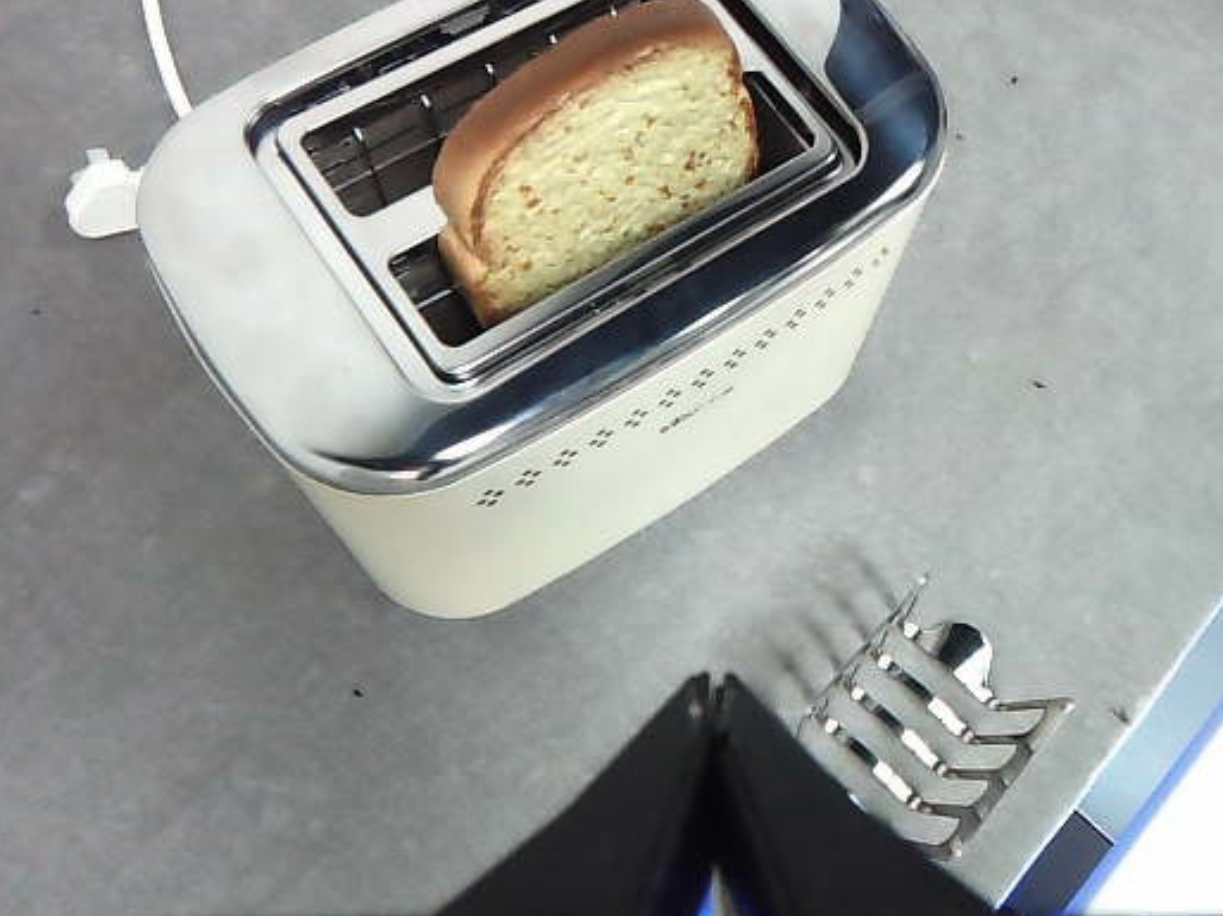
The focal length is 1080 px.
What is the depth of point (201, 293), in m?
0.316
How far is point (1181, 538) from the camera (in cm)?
51.5
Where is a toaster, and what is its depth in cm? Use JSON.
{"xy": [474, 460], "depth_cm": 31.1}
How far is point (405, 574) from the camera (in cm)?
40.1
